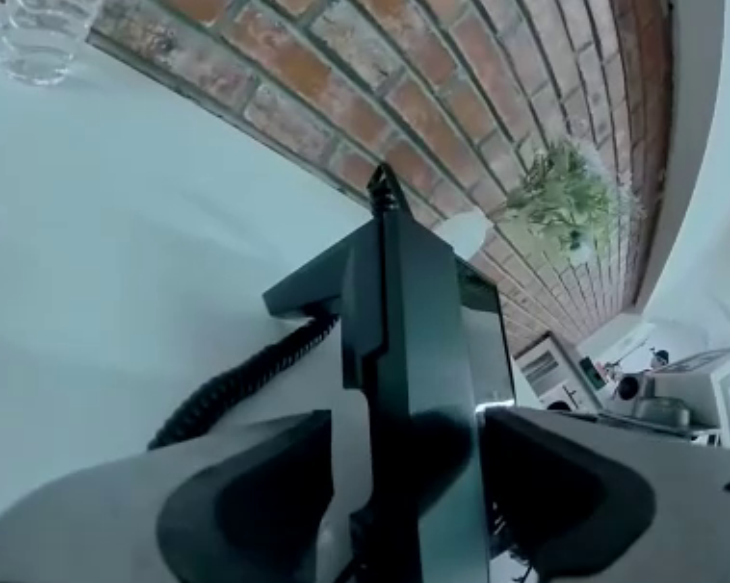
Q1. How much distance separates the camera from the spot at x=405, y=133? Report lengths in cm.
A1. The camera is 37 cm from the spot at x=405, y=133.

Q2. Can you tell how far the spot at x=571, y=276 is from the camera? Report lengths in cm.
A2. 95 cm from the camera.

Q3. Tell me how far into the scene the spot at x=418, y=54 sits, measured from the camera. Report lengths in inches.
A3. Somewhere near 11 in.

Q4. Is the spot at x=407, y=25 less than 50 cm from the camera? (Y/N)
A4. Y

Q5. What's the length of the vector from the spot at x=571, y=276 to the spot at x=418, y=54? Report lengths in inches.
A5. Just about 40 in.

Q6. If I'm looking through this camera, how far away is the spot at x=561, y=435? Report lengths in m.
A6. Roughly 0.06 m from the viewpoint.

